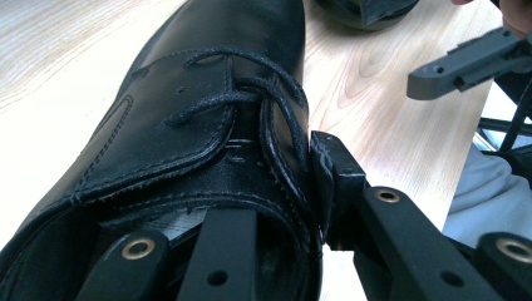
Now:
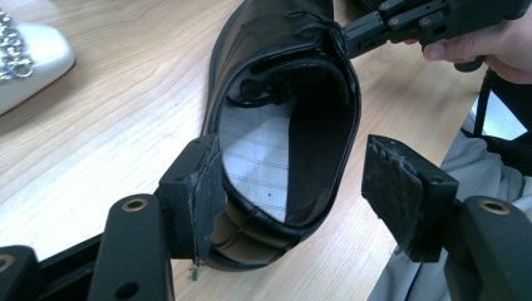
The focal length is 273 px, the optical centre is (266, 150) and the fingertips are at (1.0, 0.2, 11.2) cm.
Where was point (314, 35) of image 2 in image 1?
[219, 121]
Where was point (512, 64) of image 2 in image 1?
out of view
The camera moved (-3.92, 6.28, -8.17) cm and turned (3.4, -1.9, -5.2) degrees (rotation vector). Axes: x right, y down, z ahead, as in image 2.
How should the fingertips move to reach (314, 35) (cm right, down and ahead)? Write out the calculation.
Match in image 1: (219, 121)
Lens distortion: small
Corrected for the turn = (219, 121) rotated by (-3.4, 1.9, 5.2) degrees = (231, 134)
Disparity in y = 134 - 35 = 99 px
Pixels from centre = 134 - 150 = -16 px
Depth = (focal length * move down - pixels from centre * move ahead) / disparity = (273 * 6.28 - (-16) * (-8.17)) / 99 = (1714.44 - 130.72) / 99 = 1583.72 / 99 = 16.0 cm
Right of the camera = (x - centre x) * depth / focal length = (314 - 266) * 16.0 / 273 = 2.8 cm
Down from the camera = (y - centre y) * depth / focal length = (35 - 150) * 16.0 / 273 = -6.7 cm
Offset = (right, down, depth) - fingertips = (2.8, -6.7, 16.0) - (1.0, 0.2, 11.2) = (1.8, -6.9, 4.8) cm
If I closed now, would that point be between the fingertips? no
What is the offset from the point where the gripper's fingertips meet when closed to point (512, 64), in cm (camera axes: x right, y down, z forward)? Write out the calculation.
Match in image 1: out of view, so can't triangulate
Estimated depth ~ 22.8 cm
Right of the camera ~ 20.8 cm
Down from the camera ~ -7.3 cm
Offset = (right, down, depth) - fingertips = (20.8, -7.3, 22.8) - (1.0, 0.2, 11.2) = (19.8, -7.5, 11.6) cm
If I closed now, would that point be between the fingertips? no
